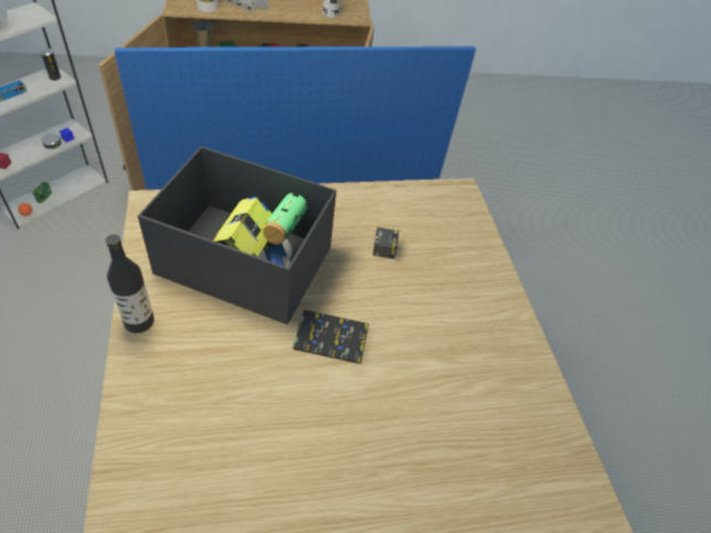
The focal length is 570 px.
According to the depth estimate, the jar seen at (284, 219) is 142 cm from the camera.
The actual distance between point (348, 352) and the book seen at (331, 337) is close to 6 cm.
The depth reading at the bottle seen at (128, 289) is 125 cm.
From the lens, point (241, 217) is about 140 cm away.
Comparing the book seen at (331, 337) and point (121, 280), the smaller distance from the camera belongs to point (121, 280).
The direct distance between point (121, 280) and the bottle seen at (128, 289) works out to 3 cm.
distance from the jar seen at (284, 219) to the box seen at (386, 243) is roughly 32 cm
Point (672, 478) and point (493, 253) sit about 132 cm from each other.
